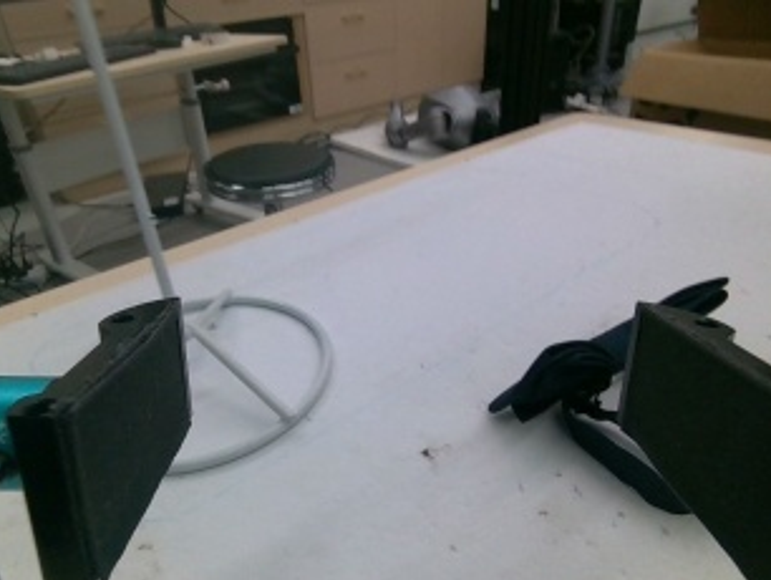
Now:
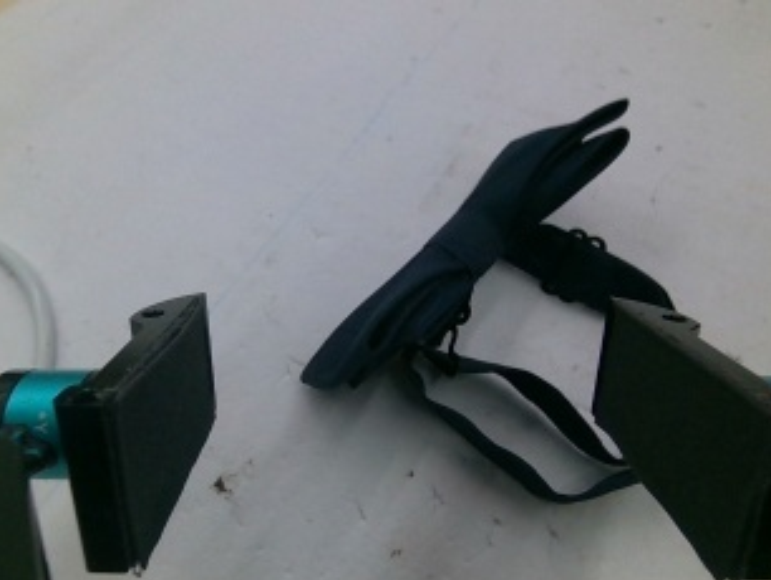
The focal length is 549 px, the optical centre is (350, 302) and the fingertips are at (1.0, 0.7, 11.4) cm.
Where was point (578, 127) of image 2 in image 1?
[691, 290]
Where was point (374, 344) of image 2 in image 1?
[533, 388]
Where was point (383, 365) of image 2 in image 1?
[546, 411]
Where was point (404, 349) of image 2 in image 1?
[562, 400]
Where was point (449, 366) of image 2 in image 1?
[595, 408]
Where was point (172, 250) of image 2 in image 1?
[407, 336]
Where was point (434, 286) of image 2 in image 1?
[579, 356]
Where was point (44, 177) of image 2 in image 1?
[334, 288]
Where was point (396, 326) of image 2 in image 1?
[550, 378]
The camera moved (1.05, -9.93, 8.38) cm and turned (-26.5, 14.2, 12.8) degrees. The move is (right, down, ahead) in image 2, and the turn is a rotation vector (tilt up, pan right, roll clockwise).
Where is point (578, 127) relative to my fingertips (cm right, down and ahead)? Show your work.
In image 1: (691, 290)
Lens distortion: small
With the camera's turn undone = (691, 290) rotated by (26.5, -14.2, -12.8) degrees = (519, -35)
Parallax in y = -35 - 127 = -162 px
Pixels from centre = -35 - 302 = -337 px
Depth = (focal length × move down - pixels from centre × move ahead) / parallax = (549 × (-9.93) - (-337) × 8.38) / (-162) = (-5451.57 - (-2824.06)) / (-162) = -2627.51 / (-162) = 16.2 cm
Right of the camera = (x - centre x) × depth / focal length = (578 - 350) × 16.2 / 549 = 6.7 cm
Down from the camera = (y - centre y) × depth / focal length = (127 - 302) × 16.2 / 549 = -5.2 cm
Offset = (right, down, depth) - fingertips = (6.7, -5.2, 16.2) - (1.0, 0.7, 11.4) = (5.7, -5.9, 4.8) cm
Is that point where the fingertips would close? no
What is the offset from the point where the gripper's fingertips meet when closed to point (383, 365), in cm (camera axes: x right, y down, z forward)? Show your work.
In image 1: (546, 411)
Lens distortion: small
With the camera's turn undone = (546, 411) rotated by (26.5, -14.2, -12.8) degrees = (395, 123)
Parallax in y = 123 - 365 = -242 px
Pixels from centre = 123 - 302 = -179 px
Depth = (focal length × move down - pixels from centre × move ahead) / parallax = (549 × (-9.93) - (-179) × 8.38) / (-242) = (-5451.57 - (-1500.02)) / (-242) = -3951.55 / (-242) = 16.3 cm
Right of the camera = (x - centre x) × depth / focal length = (383 - 350) × 16.3 / 549 = 1.0 cm
Down from the camera = (y - centre y) × depth / focal length = (365 - 302) × 16.3 / 549 = 1.9 cm
Offset = (right, down, depth) - fingertips = (1.0, 1.9, 16.3) - (1.0, 0.7, 11.4) = (0.0, 1.2, 4.9) cm
Is that point where the fingertips would close? no
